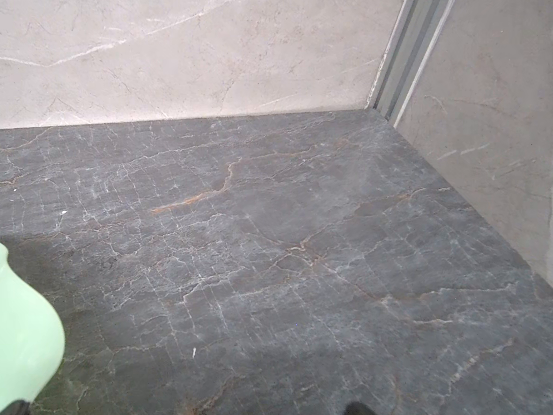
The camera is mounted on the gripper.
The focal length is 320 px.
**Less than 30 cm between the lens and the spot at x=307, y=373?**
yes

**What's the z-distance of the spot at x=313, y=276 from the camera? No need to be exact.**
It's roughly 25 cm from the lens.

**Distance to the spot at x=327, y=34 exceeds distance to the spot at x=223, y=285 by how much? No need to be exact.**
About 19 cm.

**Tell me which of the spot at x=527, y=307 and the spot at x=464, y=188 is more distant from the lens.**
The spot at x=464, y=188, I'd say.

**How far does the camera sit from the spot at x=512, y=142? No need to be exact.**
It's about 35 cm away.

